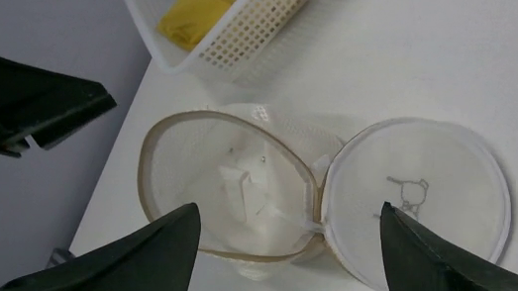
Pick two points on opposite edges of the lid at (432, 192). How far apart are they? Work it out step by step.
Real size ≈ 16.2 cm
Endpoints: (324, 226), (501, 172)
Size in pixels = √((501 - 324)² + (226 - 172)²) = 185 px
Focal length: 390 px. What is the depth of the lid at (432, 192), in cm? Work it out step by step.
Depth = focal length × real size / size in pixels = 390 × 16.2 / 185 = 34.2 cm
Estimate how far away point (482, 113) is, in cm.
36.4
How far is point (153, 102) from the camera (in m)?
0.690
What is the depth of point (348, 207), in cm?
36.2
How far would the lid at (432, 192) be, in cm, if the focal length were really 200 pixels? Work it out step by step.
Depth = focal length × real size / size in pixels = 200 × 16.2 / 185 = 17.5 cm
